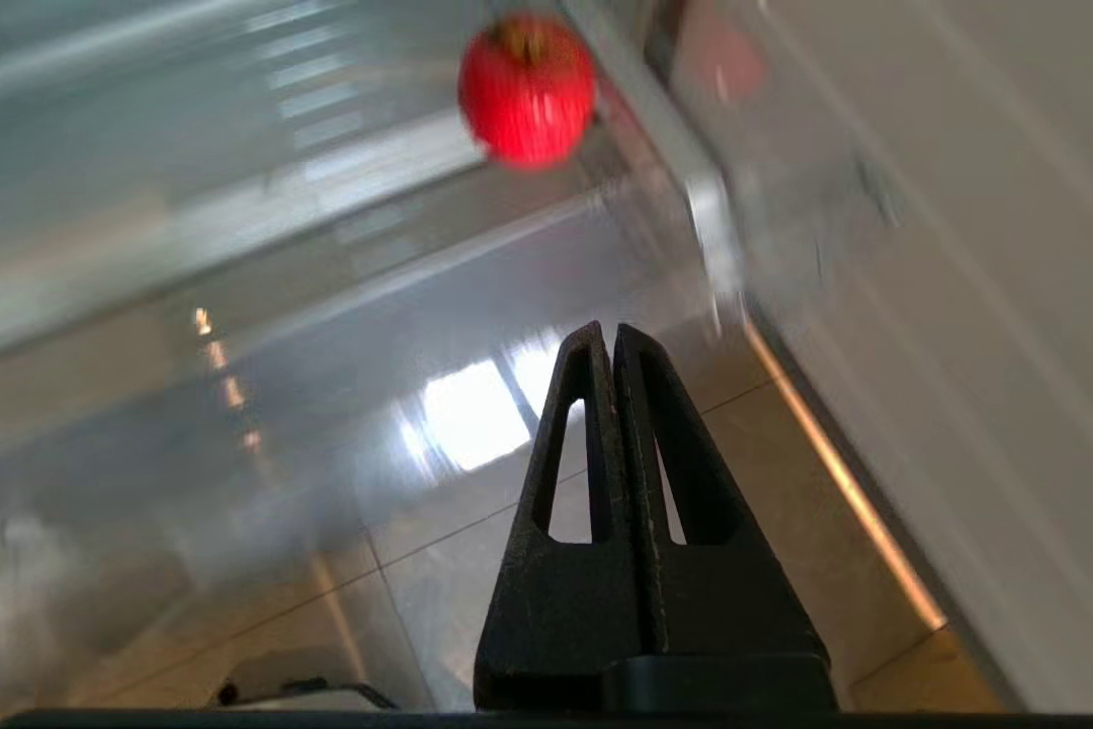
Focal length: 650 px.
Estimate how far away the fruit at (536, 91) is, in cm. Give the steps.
Physical size ≈ 7.7 cm
Opposite edges: (457, 91), (596, 91)
Apparent size = 596 - 457 = 139 px
Depth = focal length × physical size / apparent size = 650 × 7.7 / 139 = 36.0 cm
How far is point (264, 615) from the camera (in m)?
1.079
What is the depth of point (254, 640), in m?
1.066
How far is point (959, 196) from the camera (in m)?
0.229
